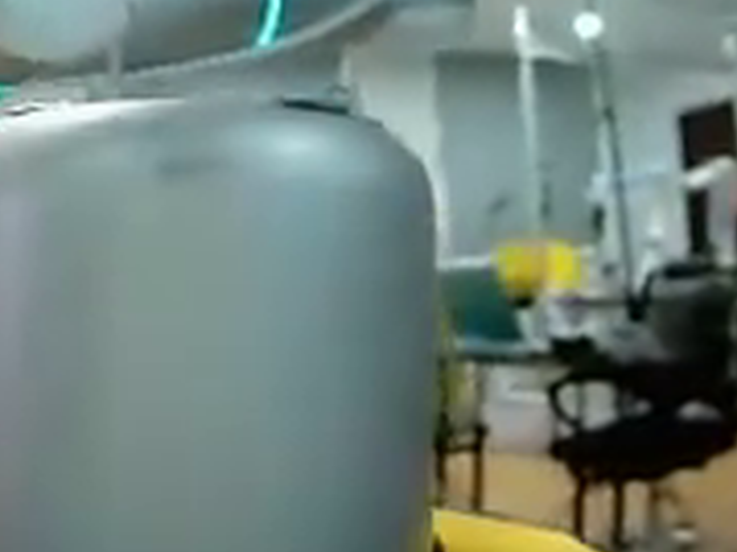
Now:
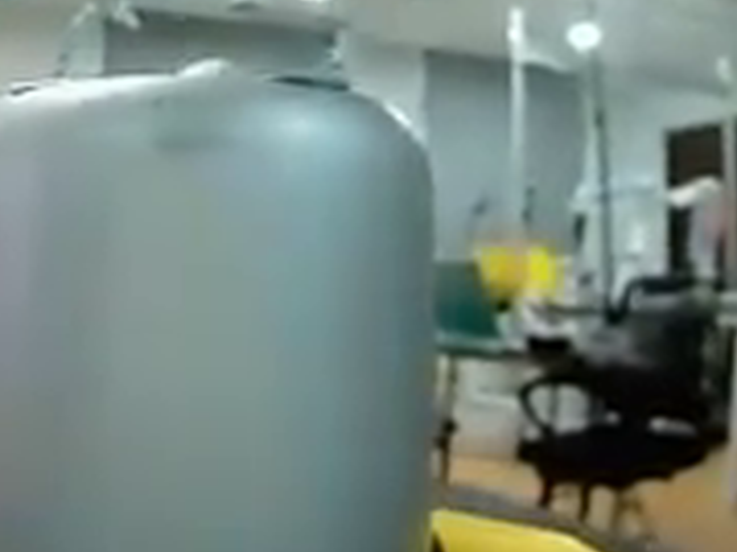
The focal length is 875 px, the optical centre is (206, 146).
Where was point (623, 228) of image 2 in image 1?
[641, 216]
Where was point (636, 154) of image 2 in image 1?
[648, 141]
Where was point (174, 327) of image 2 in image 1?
moved
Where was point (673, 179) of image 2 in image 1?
[688, 160]
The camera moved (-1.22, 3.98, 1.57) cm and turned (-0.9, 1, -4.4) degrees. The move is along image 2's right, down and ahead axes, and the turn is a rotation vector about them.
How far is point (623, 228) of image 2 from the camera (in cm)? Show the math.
Same point in image 1: (641, 216)
Lens distortion: too large to triangulate
Estimated depth ≈ 478.7 cm
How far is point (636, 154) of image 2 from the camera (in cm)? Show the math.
Same point in image 1: (648, 141)
Lens distortion: too large to triangulate
Estimated depth ≈ 487.6 cm
